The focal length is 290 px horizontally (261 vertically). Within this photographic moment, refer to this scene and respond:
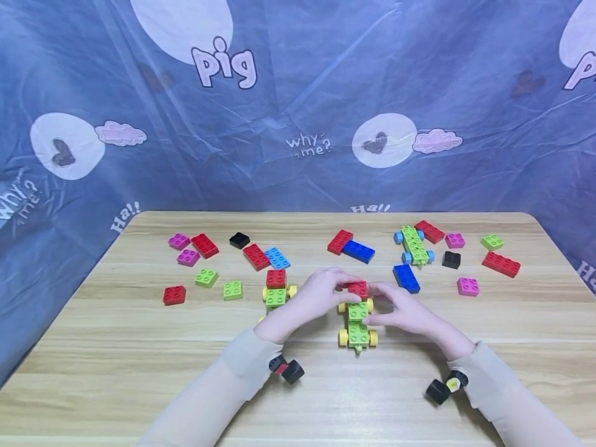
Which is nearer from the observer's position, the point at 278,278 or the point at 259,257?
the point at 278,278

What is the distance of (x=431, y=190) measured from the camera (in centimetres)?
64.1

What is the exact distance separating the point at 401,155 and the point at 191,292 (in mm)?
514

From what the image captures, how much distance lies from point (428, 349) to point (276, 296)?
270 mm

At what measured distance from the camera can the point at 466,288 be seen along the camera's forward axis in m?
0.512

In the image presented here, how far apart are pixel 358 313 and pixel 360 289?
0.140 feet

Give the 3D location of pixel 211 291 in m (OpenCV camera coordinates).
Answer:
(-0.167, 0.146, 0.578)

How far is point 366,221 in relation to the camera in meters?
0.689

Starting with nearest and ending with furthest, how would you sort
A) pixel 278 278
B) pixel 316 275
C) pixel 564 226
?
pixel 316 275 < pixel 278 278 < pixel 564 226

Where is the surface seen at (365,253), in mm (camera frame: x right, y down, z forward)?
(145, 72, 601)

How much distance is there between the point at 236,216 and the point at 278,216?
105 millimetres

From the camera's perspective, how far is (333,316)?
51.6 cm

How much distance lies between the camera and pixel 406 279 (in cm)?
53.6

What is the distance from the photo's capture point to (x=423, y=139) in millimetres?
542

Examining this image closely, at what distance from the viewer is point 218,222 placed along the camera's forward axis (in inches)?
28.33

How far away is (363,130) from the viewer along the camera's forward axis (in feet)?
1.758

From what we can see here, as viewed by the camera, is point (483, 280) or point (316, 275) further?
point (483, 280)

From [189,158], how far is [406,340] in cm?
57.2

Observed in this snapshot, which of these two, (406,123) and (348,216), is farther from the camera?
(348,216)

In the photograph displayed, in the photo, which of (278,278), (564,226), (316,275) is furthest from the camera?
(564,226)

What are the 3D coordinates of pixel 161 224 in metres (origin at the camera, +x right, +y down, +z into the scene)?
(-0.322, 0.003, 0.724)

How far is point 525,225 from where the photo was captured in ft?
2.076

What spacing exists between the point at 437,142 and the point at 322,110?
23.7 centimetres
